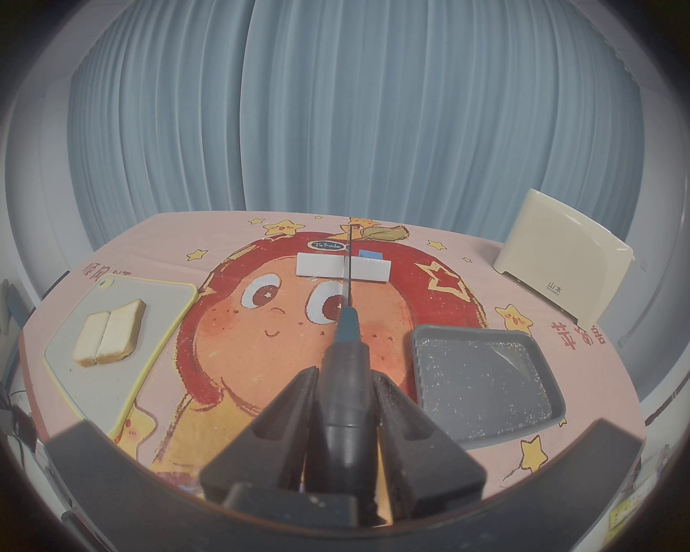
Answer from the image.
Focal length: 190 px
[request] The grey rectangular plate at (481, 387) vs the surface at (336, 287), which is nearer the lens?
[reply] The grey rectangular plate at (481, 387), I think.
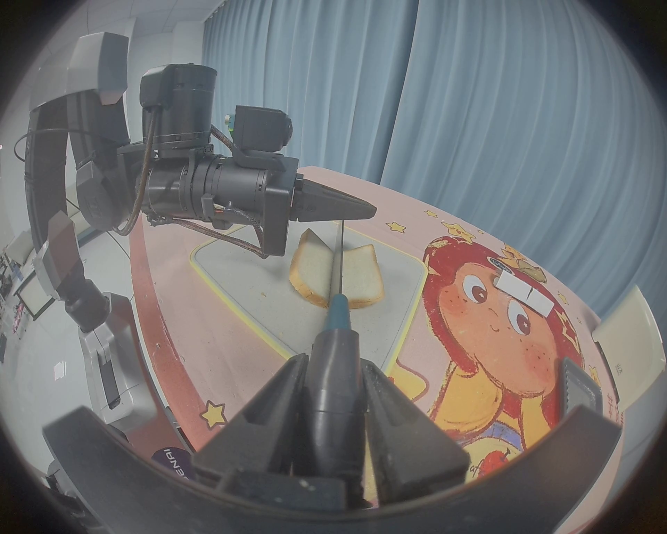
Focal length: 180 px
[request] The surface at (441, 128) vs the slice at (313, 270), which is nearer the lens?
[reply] The slice at (313, 270), I think.
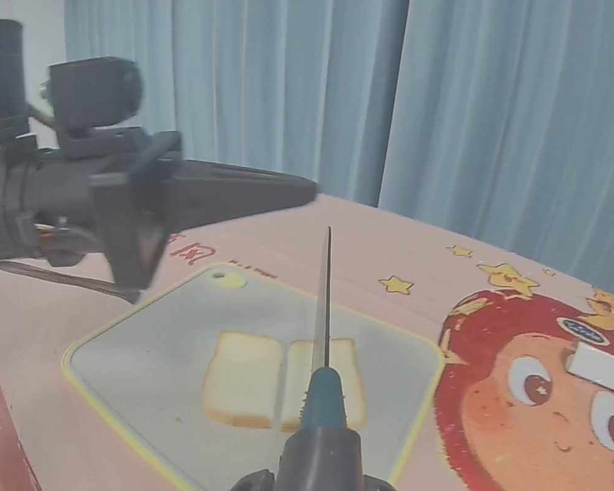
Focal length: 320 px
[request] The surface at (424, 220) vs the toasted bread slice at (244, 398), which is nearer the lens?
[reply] The toasted bread slice at (244, 398), I think.
